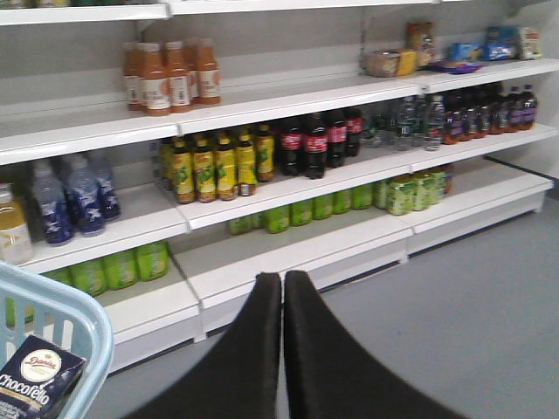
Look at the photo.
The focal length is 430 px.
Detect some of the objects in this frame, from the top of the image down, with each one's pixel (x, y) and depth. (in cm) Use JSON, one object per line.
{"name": "orange sauce bottle", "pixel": [189, 49], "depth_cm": 131.4}
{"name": "orange sauce bottle", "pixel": [207, 66], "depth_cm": 132.8}
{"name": "blue bottle", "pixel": [82, 182], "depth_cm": 117.2}
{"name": "green can", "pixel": [402, 188], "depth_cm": 173.6}
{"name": "blue bottle", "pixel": [48, 192], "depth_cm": 113.4}
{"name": "green can", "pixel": [152, 258], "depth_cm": 140.5}
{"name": "green can", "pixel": [120, 270], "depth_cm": 136.9}
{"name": "green can", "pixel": [88, 277], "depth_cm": 132.8}
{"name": "light blue plastic basket", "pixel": [65, 316], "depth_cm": 32.5}
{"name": "black package", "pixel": [36, 382], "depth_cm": 27.6}

